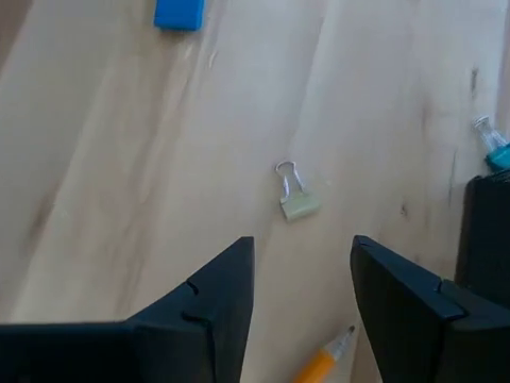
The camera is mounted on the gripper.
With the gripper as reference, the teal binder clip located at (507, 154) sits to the right.
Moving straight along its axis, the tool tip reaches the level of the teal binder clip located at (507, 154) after 0.05 metres.
